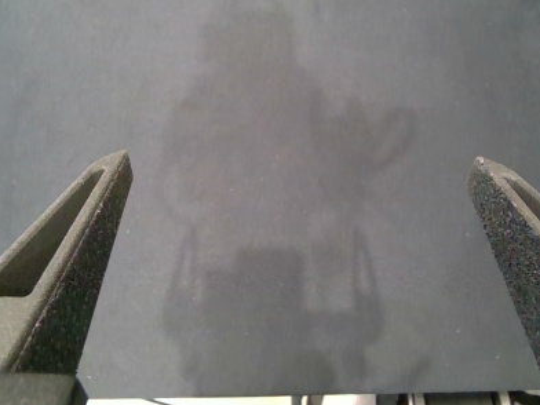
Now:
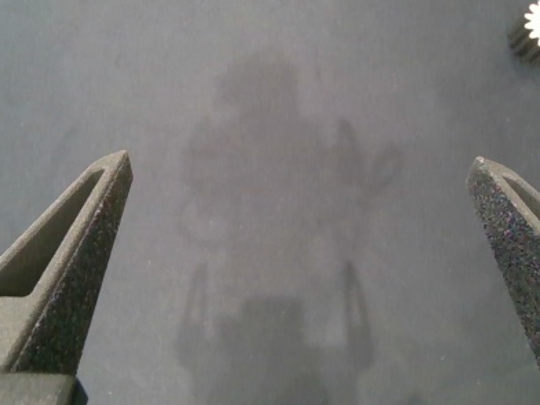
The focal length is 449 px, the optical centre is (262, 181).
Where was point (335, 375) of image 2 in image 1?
[339, 351]
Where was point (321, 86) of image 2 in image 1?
[321, 24]
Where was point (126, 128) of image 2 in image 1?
[95, 78]
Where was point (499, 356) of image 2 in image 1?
[520, 326]
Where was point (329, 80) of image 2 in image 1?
[331, 17]
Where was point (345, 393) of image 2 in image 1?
[350, 370]
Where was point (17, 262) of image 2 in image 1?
on the gripper
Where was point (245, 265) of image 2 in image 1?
[237, 232]
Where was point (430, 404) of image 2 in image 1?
[444, 380]
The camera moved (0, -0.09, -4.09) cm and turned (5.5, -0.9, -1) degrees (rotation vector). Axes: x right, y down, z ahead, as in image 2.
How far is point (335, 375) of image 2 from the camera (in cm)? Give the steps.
Same point in image 1: (339, 351)
Lens distortion: small
Corrected for the turn = (339, 351) rotated by (-5.5, 0.9, 1) degrees = (346, 404)
Disparity in y = 404 - 375 = 29 px
Pixels from centre = 404 - 181 = 223 px
Depth = (focal length · move down - pixels from centre · move ahead) / disparity = (449 · (-0.09) - 223 · (-4.09)) / 29 = (-40.41 - (-912.07)) / 29 = 871.66 / 29 = 30.1 cm
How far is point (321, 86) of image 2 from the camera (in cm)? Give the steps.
Same point in image 1: (321, 24)
Lens distortion: small
Corrected for the turn = (321, 24) rotated by (-5.5, 0.9, 1) degrees = (329, 72)
Disparity in y = 72 - 86 = -14 px
Pixels from centre = 72 - 181 = -109 px
Depth = (focal length · move down - pixels from centre · move ahead) / disparity = (449 · (-0.09) - (-109) · (-4.09)) / (-14) = (-40.41 - 445.81) / (-14) = -486.22 / (-14) = 34.7 cm
